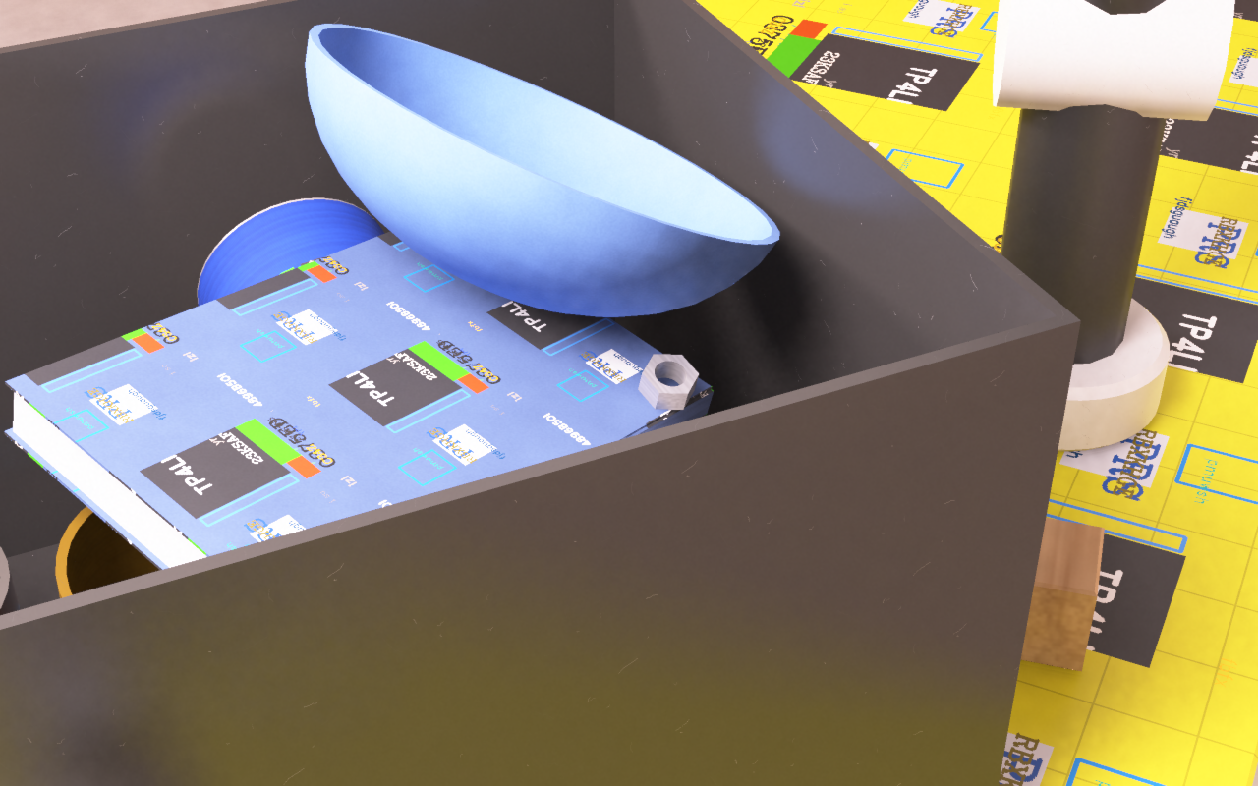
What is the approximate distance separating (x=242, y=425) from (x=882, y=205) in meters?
0.208

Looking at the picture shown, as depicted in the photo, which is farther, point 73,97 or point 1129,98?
point 1129,98

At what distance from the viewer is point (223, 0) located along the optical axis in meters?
3.119

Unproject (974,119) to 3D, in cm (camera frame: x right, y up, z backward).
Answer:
(20.2, 16.0, -106.6)

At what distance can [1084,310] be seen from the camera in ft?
2.581

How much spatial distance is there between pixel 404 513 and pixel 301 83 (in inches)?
11.93

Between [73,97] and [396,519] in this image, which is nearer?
[396,519]

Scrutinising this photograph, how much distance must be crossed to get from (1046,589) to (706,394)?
0.172 meters

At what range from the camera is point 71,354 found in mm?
708

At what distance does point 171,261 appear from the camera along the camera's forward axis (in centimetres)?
70.5

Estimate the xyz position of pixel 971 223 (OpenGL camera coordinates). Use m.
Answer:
(0.182, 0.090, -0.969)

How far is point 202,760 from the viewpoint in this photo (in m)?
0.446

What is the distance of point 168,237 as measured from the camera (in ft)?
2.292

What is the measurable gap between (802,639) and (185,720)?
0.178m

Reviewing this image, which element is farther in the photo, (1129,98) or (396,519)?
(1129,98)

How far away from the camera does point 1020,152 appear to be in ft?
2.521

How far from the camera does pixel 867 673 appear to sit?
1.782 ft

